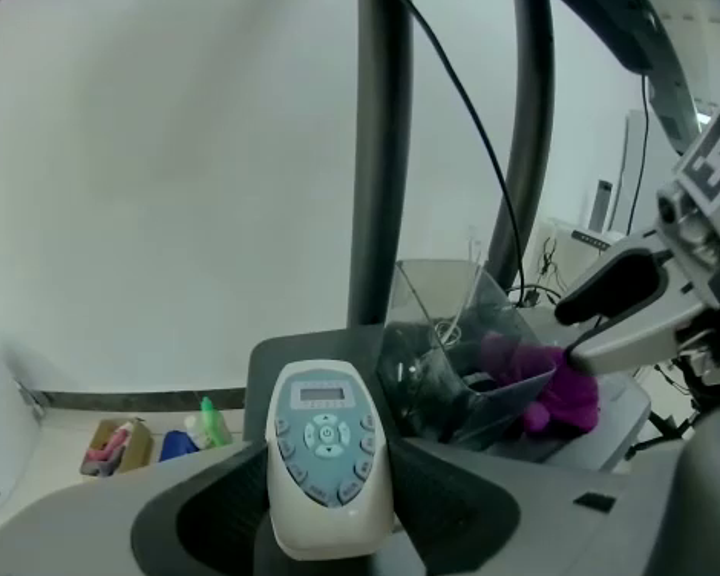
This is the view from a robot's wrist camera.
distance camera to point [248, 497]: 0.04 metres
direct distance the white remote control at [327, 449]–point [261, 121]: 0.64 metres
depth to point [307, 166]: 0.54 metres
